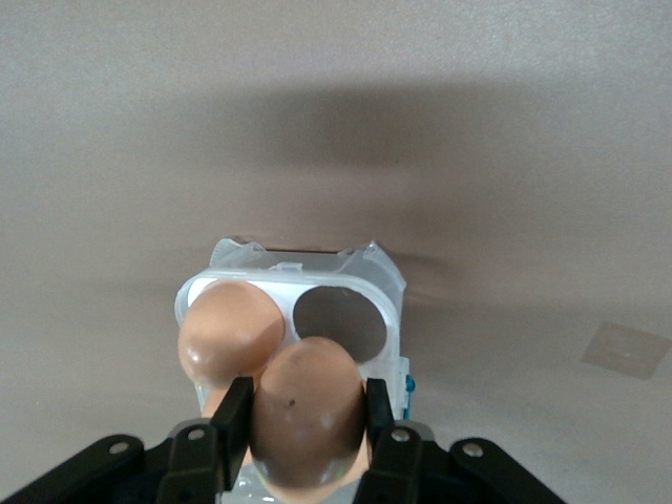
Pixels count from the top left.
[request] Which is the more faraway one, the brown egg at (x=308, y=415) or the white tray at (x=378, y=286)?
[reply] The white tray
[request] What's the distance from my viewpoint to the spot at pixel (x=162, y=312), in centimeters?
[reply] 23.6cm
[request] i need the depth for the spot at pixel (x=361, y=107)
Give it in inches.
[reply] 6.5in
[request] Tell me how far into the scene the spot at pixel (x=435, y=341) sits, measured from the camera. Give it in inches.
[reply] 7.9in
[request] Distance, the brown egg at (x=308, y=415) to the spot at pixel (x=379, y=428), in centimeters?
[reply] 2.3cm
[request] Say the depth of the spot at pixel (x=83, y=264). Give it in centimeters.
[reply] 23.6cm
